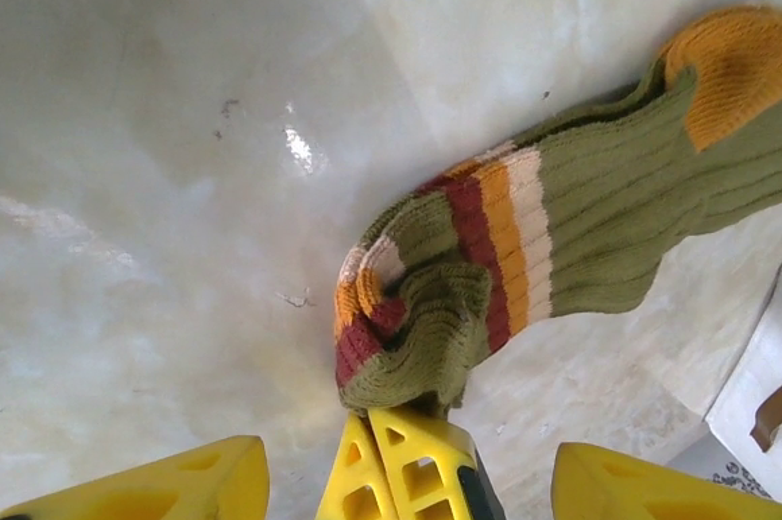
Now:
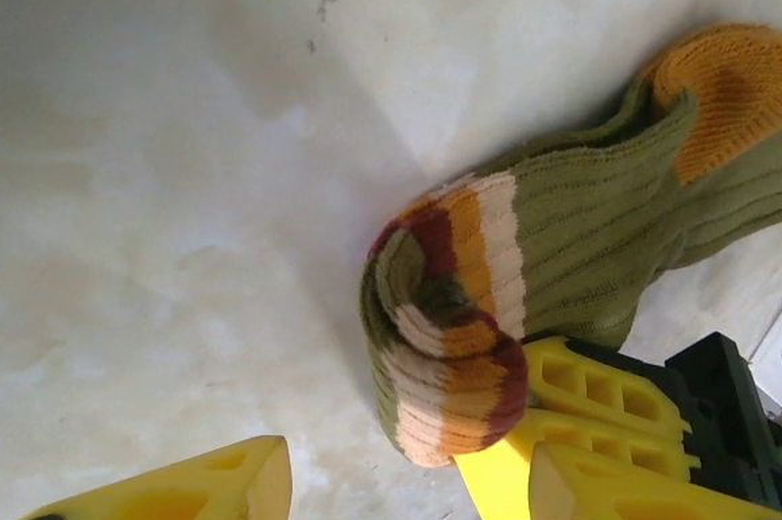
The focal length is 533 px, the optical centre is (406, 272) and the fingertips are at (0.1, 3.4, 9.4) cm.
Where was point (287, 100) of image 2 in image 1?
[199, 173]
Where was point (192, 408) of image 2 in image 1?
[120, 409]
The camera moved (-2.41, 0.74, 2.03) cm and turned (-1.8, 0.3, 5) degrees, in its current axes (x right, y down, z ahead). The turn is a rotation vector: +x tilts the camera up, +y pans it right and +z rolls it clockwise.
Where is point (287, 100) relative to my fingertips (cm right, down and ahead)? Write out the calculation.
Same point in image 1: (199, 173)
Lens distortion: small
With the camera's turn undone = (199, 173) rotated by (1.8, -0.3, -5) degrees = (186, 174)
Disparity in x = 186 - 287 = -101 px
Pixels from centre = 186 - 406 = -220 px
Depth = (focal length * move right - pixels from centre * move ahead) / disparity = (533 * (-2.41) - (-220) * 2.03) / (-101) = (-1284.53 - (-446.6)) / (-101) = -837.93 / (-101) = 8.3 cm
Right of the camera = (x - centre x) * depth / focal length = (287 - 406) * 8.3 / 533 = -1.9 cm
Down from the camera = (y - centre y) * depth / focal length = (100 - 272) * 8.3 / 533 = -2.7 cm
From the fingertips = (right, down, depth) - fingertips = (-1.9, -2.7, 8.3) - (0.1, 3.4, 9.4) = (-2.0, -6.1, -1.1) cm
If I closed now, would that point be between the fingertips? no
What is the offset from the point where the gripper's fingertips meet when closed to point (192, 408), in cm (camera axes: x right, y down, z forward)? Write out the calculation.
Same point in image 1: (120, 409)
Lens distortion: small
With the camera's turn undone = (120, 409) rotated by (1.8, -0.3, -5) degrees = (131, 416)
Disparity in x = 131 - 192 = -61 px
Pixels from centre = 131 - 406 = -275 px
Depth = (focal length * move right - pixels from centre * move ahead) / disparity = (533 * (-2.41) - (-275) * 2.03) / (-61) = (-1284.53 - (-558.25)) / (-61) = -726.28 / (-61) = 11.9 cm
Right of the camera = (x - centre x) * depth / focal length = (192 - 406) * 11.9 / 533 = -4.8 cm
Down from the camera = (y - centre y) * depth / focal length = (408 - 272) * 11.9 / 533 = 3.0 cm
From the fingertips = (right, down, depth) - fingertips = (-4.8, 3.0, 11.9) - (0.1, 3.4, 9.4) = (-4.9, -0.4, 2.5) cm
If I closed now, would that point be between the fingertips? no
